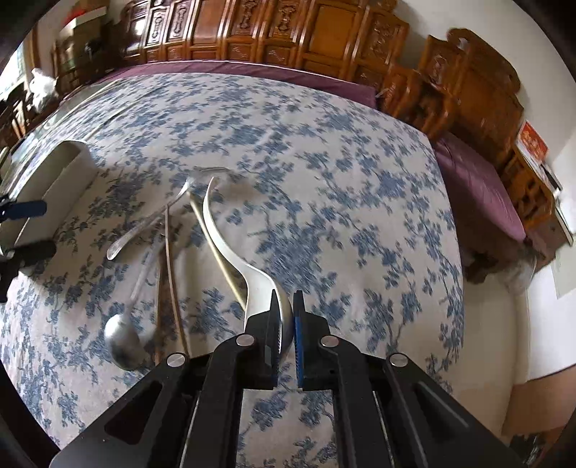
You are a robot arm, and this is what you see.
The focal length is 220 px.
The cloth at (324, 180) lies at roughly 273 millimeters from the camera.
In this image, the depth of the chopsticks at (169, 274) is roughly 185 millimeters.
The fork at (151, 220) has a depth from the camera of 210 millimeters.
